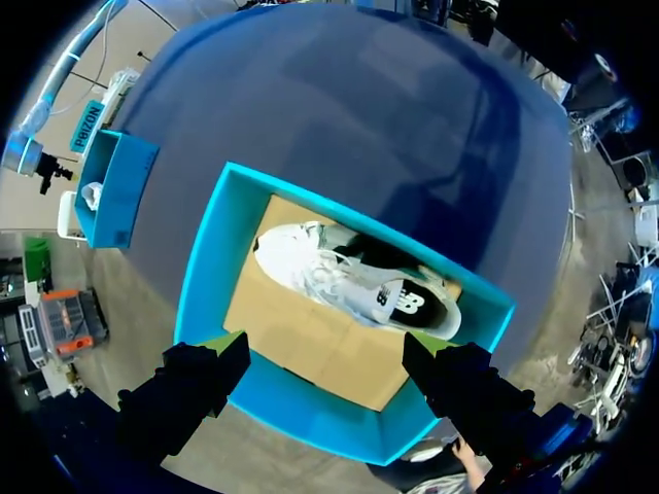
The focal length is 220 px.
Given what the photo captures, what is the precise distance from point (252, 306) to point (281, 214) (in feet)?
0.554

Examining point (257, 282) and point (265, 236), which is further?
point (257, 282)

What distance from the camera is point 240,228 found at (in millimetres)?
307

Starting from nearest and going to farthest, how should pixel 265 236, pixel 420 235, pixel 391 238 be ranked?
1. pixel 391 238
2. pixel 265 236
3. pixel 420 235

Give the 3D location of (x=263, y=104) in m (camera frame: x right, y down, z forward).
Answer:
(-0.132, -0.303, 0.358)

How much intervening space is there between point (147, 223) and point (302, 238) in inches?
18.29

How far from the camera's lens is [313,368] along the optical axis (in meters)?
0.350

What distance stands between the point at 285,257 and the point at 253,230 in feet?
0.361

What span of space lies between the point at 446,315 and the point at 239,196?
0.298 m

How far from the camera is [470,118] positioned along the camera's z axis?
0.295 meters

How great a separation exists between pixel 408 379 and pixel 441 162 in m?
0.385

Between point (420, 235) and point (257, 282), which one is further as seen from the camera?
point (257, 282)

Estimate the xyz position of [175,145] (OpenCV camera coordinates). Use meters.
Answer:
(-0.381, -0.267, 0.399)

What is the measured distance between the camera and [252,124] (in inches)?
14.25

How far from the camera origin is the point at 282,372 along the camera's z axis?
1.144 ft

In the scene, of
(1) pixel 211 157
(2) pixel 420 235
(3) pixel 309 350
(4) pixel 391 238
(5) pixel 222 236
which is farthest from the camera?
(1) pixel 211 157

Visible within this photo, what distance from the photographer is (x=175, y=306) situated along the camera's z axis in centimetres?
40.8

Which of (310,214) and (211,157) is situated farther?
(211,157)

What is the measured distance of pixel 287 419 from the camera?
0.802ft

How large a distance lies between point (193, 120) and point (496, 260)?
2.370 feet

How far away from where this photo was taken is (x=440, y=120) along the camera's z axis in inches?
12.05

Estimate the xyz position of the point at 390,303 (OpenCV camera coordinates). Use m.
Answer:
(0.067, 0.054, 0.220)

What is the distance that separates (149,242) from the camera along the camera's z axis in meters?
0.419
